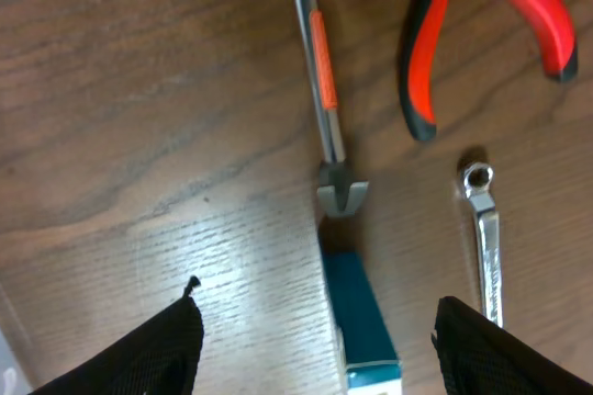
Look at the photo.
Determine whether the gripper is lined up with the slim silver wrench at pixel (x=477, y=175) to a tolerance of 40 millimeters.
No
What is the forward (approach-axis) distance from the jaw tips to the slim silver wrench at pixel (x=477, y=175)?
Approximately 0.099 meters.
